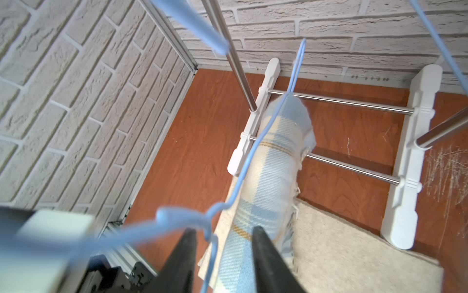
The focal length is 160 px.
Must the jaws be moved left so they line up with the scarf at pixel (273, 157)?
No

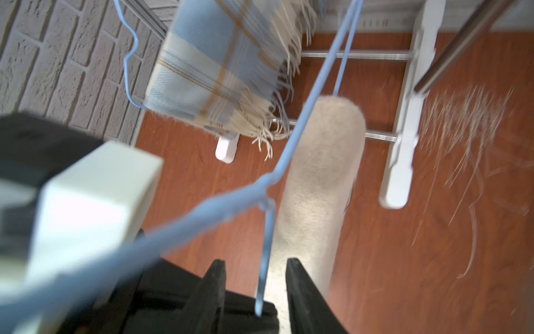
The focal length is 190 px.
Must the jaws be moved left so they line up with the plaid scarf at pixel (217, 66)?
Yes

